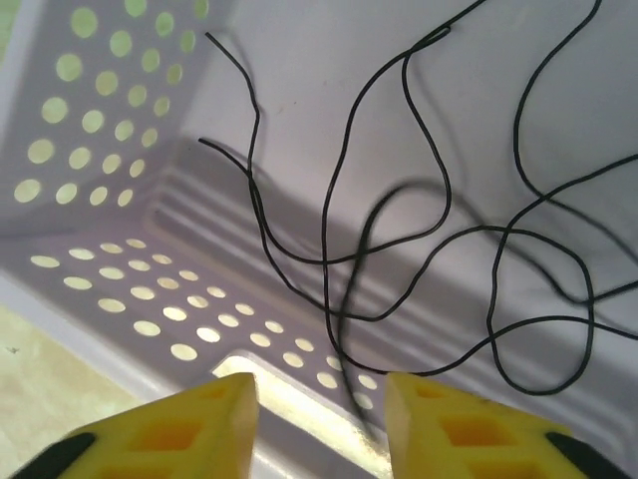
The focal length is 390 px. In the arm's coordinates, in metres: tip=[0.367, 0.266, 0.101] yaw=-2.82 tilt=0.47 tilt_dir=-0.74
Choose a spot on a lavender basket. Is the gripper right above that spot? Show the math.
Lavender basket: at (111, 270)
Where the gripper would land: (366, 312)
Offset right in the picture ~ -0.090 m
Offset up in the picture ~ 0.023 m
Picture right, in the arm's axes = (cos(yaw), sin(yaw)) = (cos(-2.82), sin(-2.82)) = (-0.949, -0.316)
Picture up, in the arm's axes = (-sin(yaw), cos(yaw)) = (0.316, -0.949)
Move = offset right * picture right + offset up * picture up = -0.090 * (-0.949, -0.316) + 0.023 * (0.316, -0.949) = (0.093, 0.007) m
New position = tip + move = (0.367, 0.266) + (0.093, 0.007) = (0.460, 0.273) m
Distance to move = sqrt(0.093**2 + 0.007**2) = 0.093 m
Lined up (within 0.02 m)? 0.093 >= 0.02, so no
